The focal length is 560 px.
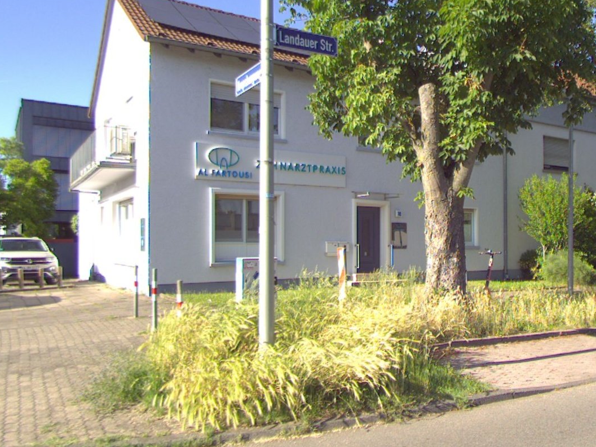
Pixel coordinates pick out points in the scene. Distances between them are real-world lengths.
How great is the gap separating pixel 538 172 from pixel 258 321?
61.0 ft

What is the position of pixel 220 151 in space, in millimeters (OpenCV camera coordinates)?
(-1984, -1824, 15070)

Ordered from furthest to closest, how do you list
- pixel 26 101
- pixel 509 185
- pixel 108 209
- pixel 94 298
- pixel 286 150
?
pixel 26 101 > pixel 509 185 > pixel 108 209 > pixel 286 150 > pixel 94 298

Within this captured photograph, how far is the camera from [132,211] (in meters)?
15.1

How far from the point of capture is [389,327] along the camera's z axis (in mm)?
6292

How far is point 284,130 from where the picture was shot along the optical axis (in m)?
16.0

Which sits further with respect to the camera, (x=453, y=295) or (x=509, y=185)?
(x=509, y=185)

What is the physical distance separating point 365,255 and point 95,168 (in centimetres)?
800

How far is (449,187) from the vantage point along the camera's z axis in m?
8.72

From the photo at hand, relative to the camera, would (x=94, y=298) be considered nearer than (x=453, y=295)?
No

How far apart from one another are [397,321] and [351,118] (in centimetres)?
390

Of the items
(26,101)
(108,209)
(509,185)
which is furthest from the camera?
(26,101)

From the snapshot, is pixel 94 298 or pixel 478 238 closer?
pixel 94 298

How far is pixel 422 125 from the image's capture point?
855 cm

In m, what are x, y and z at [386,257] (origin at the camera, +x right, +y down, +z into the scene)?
(2.83, 1.04, 17.43)

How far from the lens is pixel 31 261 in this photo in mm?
18796

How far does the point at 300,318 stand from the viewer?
695cm

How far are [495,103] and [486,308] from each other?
3123 mm

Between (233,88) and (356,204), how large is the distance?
37.9ft

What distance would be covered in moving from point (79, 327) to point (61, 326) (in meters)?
0.35

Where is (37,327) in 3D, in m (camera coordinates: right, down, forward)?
(-4.13, 1.62, 9.62)

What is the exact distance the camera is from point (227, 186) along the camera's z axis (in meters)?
15.1

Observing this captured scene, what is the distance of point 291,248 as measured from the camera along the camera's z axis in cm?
1603
